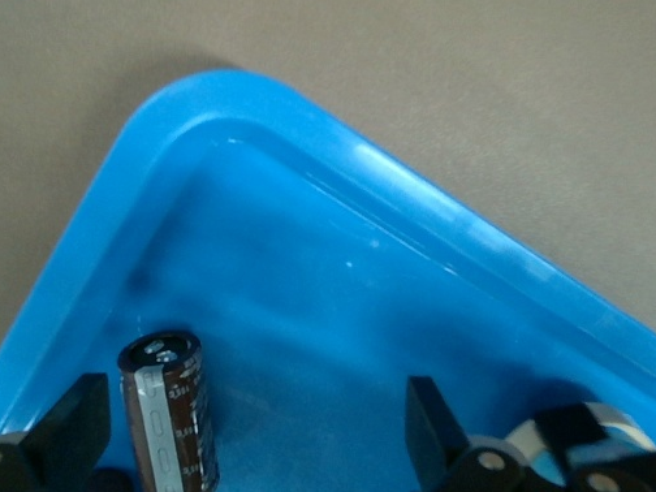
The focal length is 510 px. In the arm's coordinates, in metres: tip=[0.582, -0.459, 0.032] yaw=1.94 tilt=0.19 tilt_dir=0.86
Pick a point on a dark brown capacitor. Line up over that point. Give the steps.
Dark brown capacitor: pixel (171, 434)
Where the gripper would land: (254, 347)
Error right in the picture ≈ -0.030 m
Error up in the picture ≈ -0.015 m
Picture right, in the arm's axes = (cos(yaw), sin(yaw)) = (cos(1.94), sin(1.94)) = (-0.361, 0.933)
Picture up, in the arm's axes = (-sin(yaw), cos(yaw)) = (-0.933, -0.361)
Move = error right × picture right + error up × picture up = -0.030 × (-0.361, 0.933) + (-0.015) × (-0.933, -0.361) = (0.025, -0.023) m
Goal = tip + move = (0.582, -0.459) + (0.025, -0.023) = (0.607, -0.482) m
Distance to move = √(0.025² + (-0.023)²) = 0.034 m
Lined up to begin with (within 0.02 m)? 0.034 ≥ 0.02, so no
